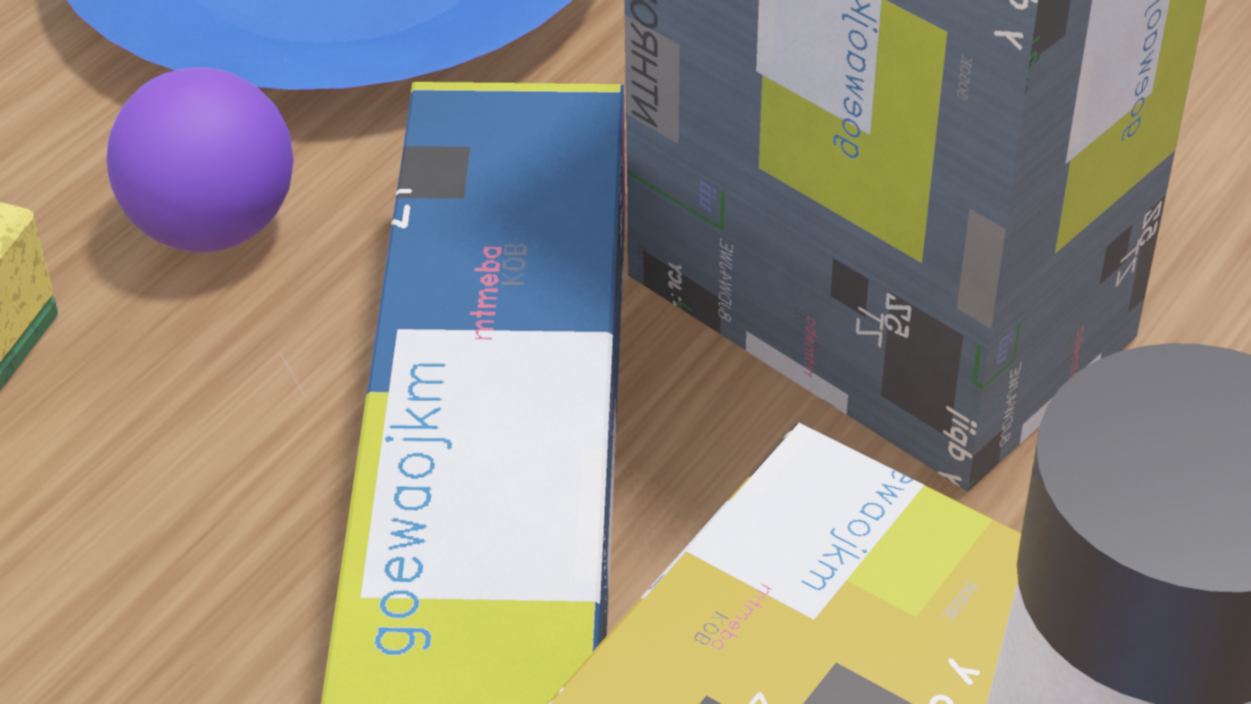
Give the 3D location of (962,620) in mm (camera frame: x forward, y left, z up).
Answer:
(390, -56, -45)

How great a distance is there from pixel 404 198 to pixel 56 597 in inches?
4.52

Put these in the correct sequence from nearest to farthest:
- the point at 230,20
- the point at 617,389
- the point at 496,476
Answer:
the point at 496,476
the point at 617,389
the point at 230,20

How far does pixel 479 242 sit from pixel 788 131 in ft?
0.242

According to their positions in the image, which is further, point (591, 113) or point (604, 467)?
point (591, 113)

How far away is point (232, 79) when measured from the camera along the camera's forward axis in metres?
0.552

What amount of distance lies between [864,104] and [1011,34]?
47 millimetres

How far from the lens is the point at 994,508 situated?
0.511 m

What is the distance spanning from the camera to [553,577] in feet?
1.466

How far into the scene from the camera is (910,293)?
19.26 inches

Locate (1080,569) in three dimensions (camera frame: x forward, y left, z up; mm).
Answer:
(208, -40, -19)

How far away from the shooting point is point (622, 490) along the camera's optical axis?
0.515 m

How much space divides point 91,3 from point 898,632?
12.75 inches

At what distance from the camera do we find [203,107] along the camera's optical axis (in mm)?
542

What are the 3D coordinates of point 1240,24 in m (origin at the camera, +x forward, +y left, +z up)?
(0.629, -0.165, 0.088)

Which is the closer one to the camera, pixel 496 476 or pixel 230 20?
pixel 496 476

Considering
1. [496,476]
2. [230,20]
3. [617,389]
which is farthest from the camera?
[230,20]

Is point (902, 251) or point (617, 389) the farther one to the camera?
point (617, 389)

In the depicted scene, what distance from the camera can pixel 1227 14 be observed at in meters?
0.632

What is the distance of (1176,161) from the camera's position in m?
0.590

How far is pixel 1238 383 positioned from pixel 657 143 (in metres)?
0.313

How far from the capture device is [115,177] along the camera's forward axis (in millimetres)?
549

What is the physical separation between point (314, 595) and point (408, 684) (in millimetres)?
72
